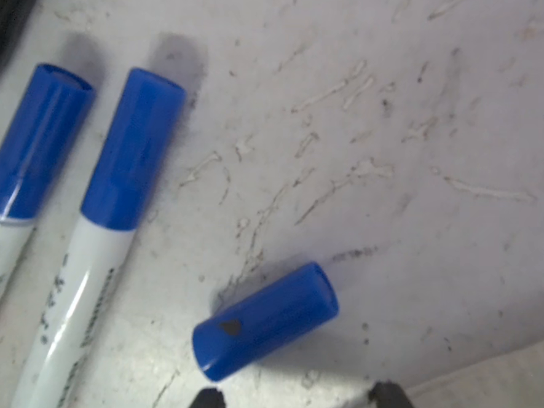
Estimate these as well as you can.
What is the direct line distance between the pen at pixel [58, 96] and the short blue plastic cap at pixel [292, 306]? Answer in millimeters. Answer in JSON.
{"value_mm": 70}
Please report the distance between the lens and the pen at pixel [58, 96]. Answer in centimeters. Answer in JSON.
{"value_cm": 9.4}
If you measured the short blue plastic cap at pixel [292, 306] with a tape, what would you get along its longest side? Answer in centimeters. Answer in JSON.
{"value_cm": 3.7}
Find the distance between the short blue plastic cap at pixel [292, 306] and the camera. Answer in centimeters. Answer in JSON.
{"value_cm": 9.7}
